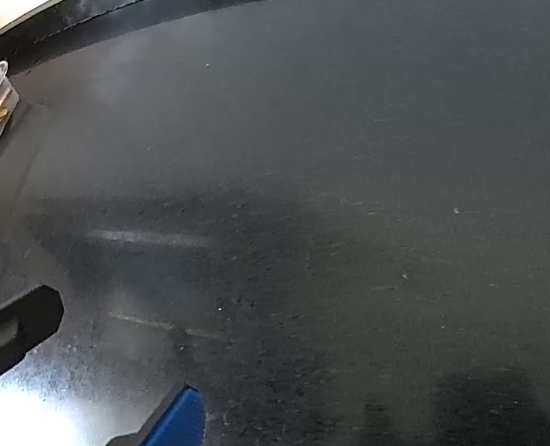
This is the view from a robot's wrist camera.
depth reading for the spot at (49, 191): 12 inches
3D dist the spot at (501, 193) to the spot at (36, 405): 11 inches
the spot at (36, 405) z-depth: 10 inches
